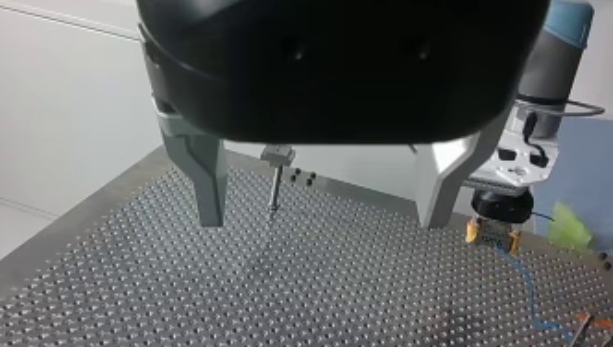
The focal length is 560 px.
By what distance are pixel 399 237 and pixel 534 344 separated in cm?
24.8

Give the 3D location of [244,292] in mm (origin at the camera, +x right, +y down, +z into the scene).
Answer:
(-77, 149, 696)

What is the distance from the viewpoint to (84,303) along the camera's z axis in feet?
2.052

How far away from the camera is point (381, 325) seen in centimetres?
68.7

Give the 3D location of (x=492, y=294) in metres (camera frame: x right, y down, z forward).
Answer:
(0.258, 0.169, 0.792)

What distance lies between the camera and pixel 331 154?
1529 mm

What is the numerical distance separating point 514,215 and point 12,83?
1.538 metres

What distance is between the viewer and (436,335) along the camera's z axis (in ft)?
2.270

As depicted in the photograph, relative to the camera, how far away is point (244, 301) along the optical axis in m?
0.679

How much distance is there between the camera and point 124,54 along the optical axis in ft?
5.066

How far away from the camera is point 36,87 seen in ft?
5.467

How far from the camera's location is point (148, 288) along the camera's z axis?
26.27 inches

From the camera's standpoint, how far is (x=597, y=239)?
1022 millimetres

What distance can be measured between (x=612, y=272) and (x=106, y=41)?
1.321 meters

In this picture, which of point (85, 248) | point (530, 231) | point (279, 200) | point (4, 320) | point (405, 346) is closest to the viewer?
point (4, 320)

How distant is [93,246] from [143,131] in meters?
0.967

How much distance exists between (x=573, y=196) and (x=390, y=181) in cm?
49.7

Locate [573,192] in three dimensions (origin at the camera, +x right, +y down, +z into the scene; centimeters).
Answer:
(52.2, 3.8, 112.9)

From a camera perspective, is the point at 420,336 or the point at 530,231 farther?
the point at 530,231

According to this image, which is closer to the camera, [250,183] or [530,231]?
[250,183]

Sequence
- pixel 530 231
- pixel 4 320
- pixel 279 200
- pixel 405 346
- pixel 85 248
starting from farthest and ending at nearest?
pixel 530 231 → pixel 279 200 → pixel 85 248 → pixel 405 346 → pixel 4 320

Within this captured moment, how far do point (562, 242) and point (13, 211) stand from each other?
1.728m

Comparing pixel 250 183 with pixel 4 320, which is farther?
pixel 250 183
